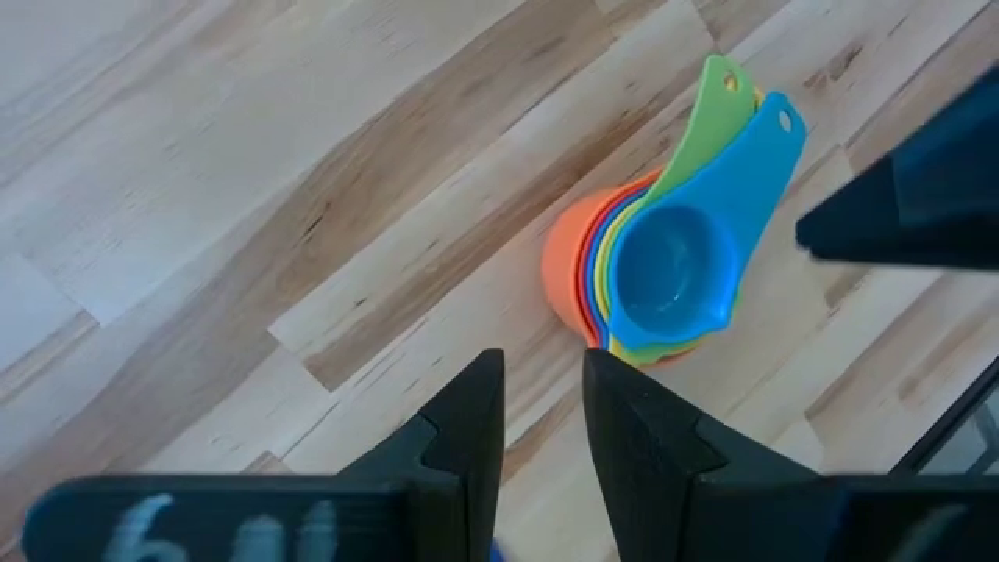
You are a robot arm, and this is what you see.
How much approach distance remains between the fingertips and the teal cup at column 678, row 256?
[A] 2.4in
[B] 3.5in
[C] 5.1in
[C] 5.1in
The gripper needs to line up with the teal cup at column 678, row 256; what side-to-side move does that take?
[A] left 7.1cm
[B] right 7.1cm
[B] right 7.1cm
